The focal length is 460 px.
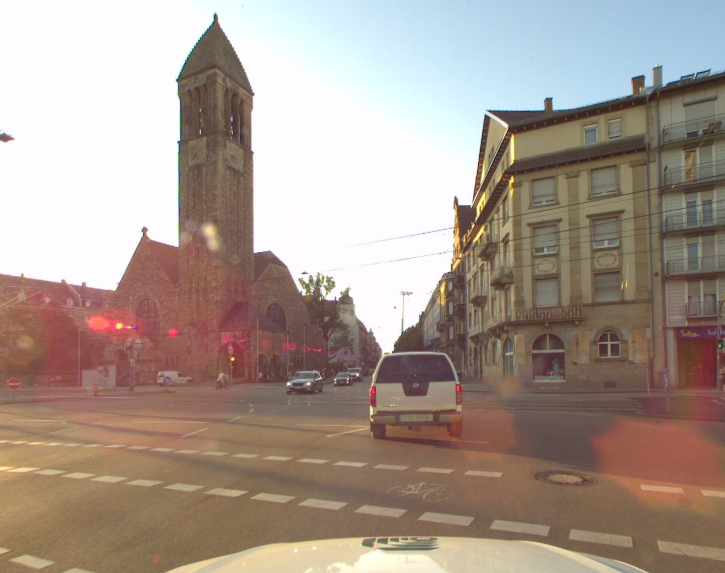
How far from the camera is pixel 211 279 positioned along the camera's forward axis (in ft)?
205

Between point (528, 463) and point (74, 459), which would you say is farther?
point (74, 459)

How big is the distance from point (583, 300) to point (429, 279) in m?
14.8

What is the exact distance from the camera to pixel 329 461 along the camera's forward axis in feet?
23.9

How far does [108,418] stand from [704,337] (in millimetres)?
32236

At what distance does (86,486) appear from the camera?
629 cm

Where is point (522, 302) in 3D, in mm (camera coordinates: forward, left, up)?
(32528, -11434, -1128)

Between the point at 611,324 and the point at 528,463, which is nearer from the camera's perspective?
the point at 528,463

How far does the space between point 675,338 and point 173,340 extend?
58.2 m

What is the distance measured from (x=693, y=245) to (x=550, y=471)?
29.3 metres

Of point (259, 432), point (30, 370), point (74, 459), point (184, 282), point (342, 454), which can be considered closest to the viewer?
point (342, 454)

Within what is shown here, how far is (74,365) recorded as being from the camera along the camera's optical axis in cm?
6896

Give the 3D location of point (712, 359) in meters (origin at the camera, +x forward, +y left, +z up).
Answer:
(36.54, -29.39, -5.92)

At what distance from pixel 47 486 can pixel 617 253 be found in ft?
106

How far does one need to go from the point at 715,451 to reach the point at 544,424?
4144 millimetres

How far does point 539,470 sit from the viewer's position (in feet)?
20.0

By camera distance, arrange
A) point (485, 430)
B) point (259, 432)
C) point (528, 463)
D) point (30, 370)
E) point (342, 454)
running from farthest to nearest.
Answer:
point (30, 370)
point (259, 432)
point (485, 430)
point (342, 454)
point (528, 463)

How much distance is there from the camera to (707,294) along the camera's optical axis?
1086 inches

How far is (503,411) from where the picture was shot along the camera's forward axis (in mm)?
14497

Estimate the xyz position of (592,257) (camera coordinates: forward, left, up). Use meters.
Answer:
(30.89, -15.54, 1.85)

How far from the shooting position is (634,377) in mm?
28335

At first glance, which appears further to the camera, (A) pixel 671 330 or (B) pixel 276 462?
(A) pixel 671 330

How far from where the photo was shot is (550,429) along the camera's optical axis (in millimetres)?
10142
